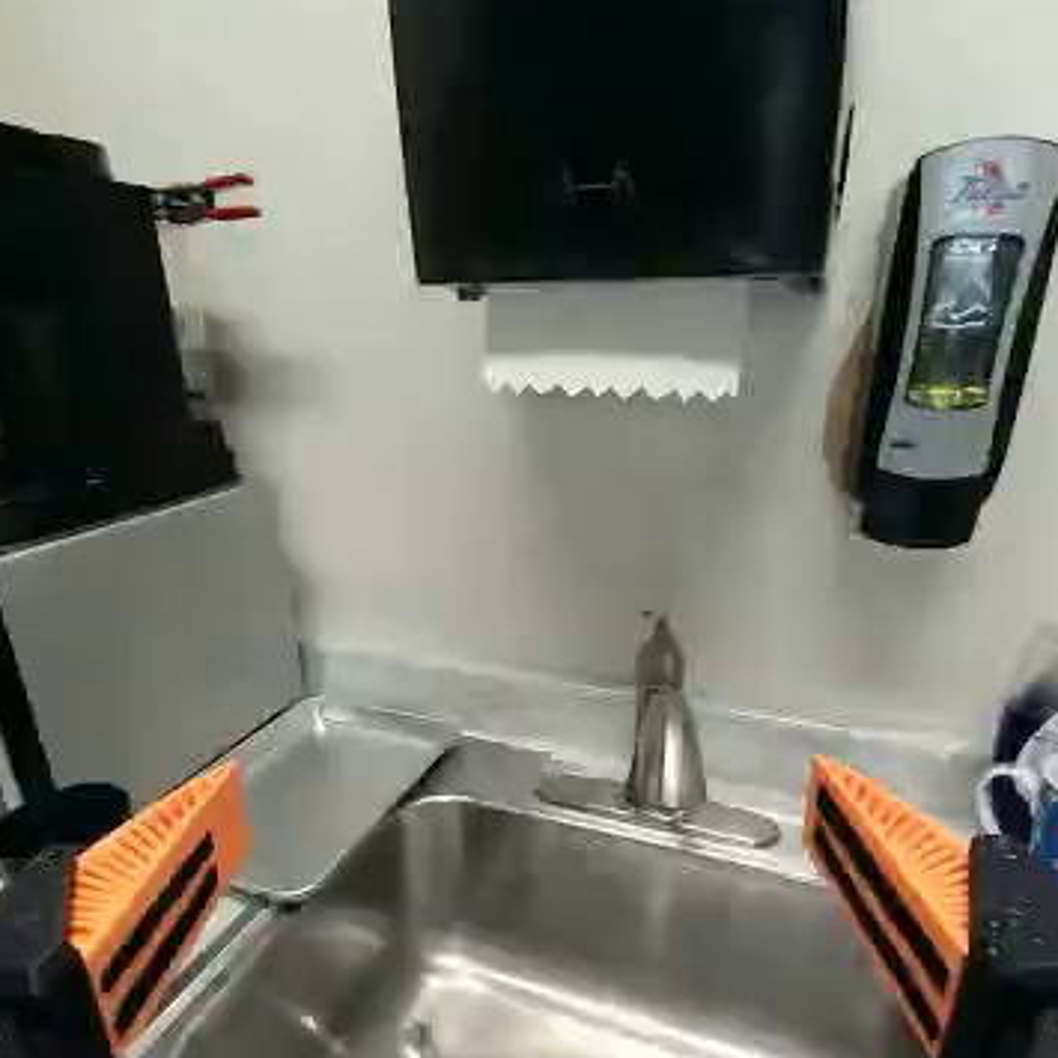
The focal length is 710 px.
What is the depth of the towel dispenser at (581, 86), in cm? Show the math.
True size ≈ 28.6 cm
Opposite edges: (397, 86), (841, 86)
Size in pixels = 841 − 397 = 444 px
Distance = focal length × true size ÷ size in pixels = 710 × 28.6 ÷ 444 = 45.7 cm
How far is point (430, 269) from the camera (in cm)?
53.2
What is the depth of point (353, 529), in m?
0.887
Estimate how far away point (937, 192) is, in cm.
49.1
